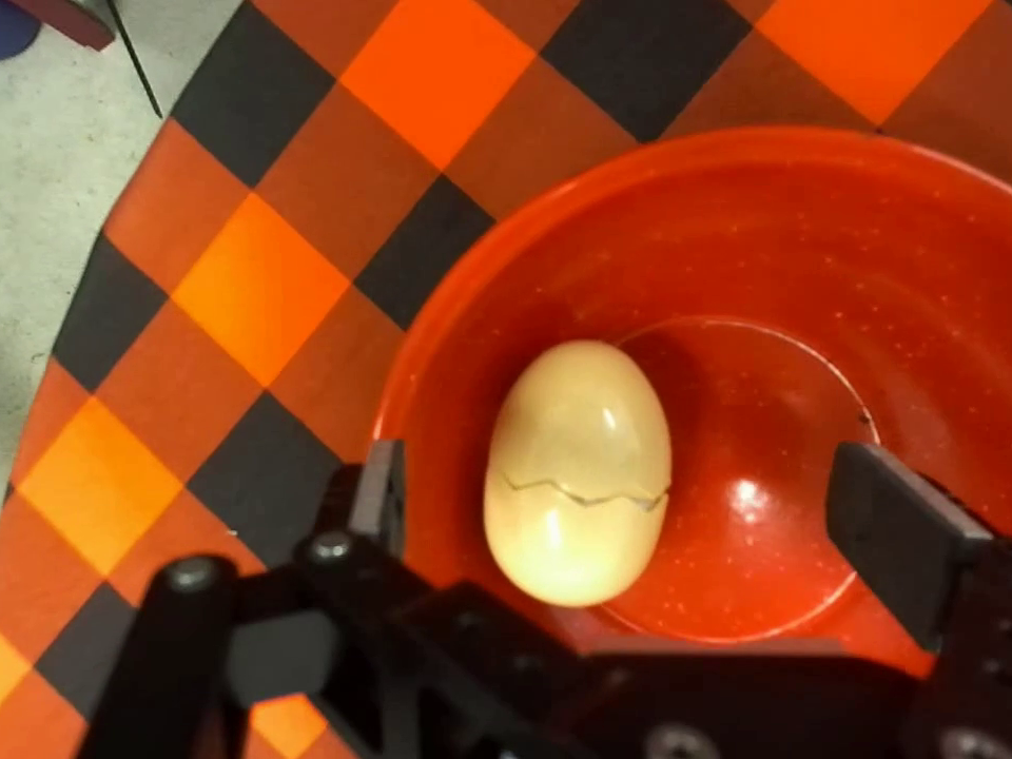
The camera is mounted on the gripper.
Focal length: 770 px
Measure the width of the egg from the image.
roughly 41 mm
How far back from the lens is the orange bowl?
The orange bowl sits about 184 mm away.
How long is the egg in reality?
It measures roughly 61 mm.
Straight-line distance, the egg at (581, 451) to the orange bowl at (843, 296)?
Around 75 mm.
